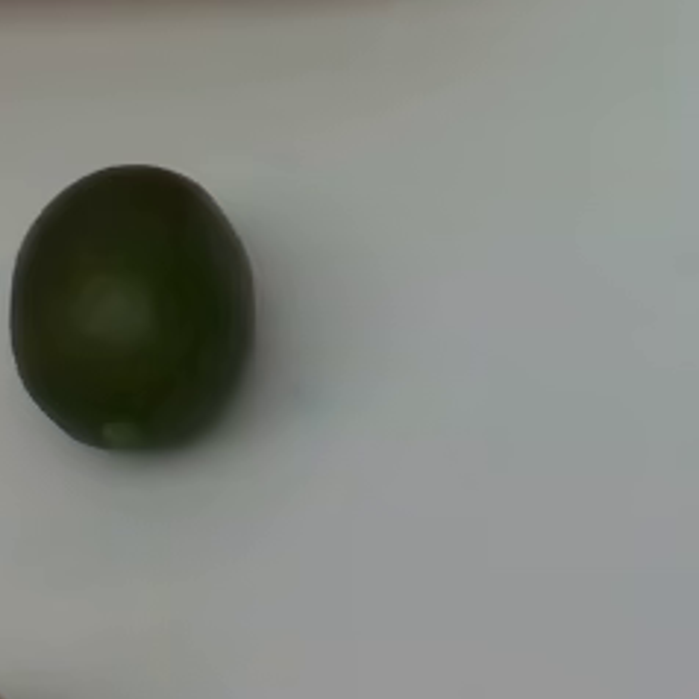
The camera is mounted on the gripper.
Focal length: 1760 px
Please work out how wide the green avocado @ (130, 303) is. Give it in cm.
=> around 5.7 centimetres
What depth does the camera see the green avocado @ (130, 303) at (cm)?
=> around 40.8 centimetres
